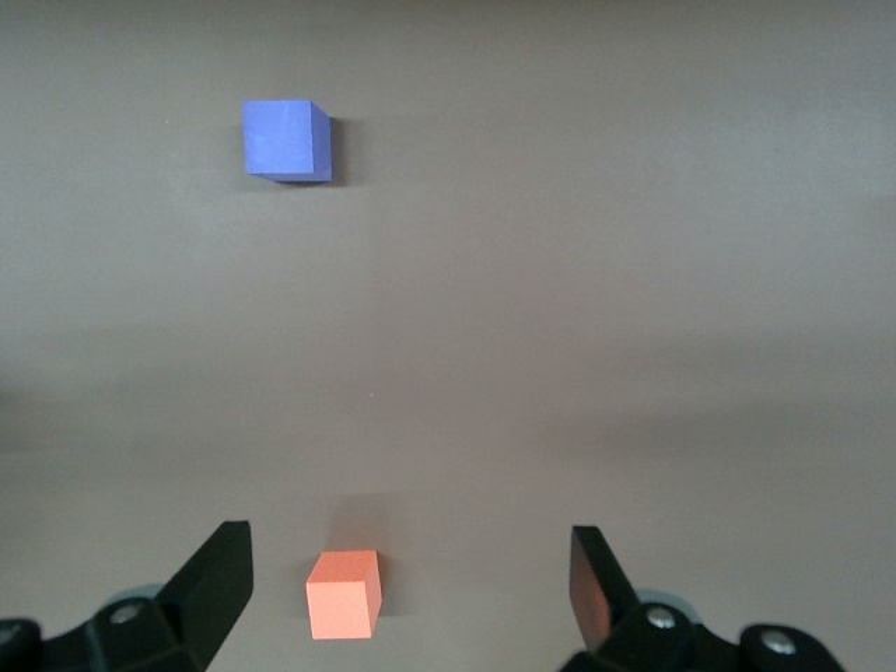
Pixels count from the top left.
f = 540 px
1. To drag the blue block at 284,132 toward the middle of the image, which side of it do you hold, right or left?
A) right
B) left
A
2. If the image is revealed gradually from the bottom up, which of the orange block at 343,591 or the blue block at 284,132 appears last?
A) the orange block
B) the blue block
B
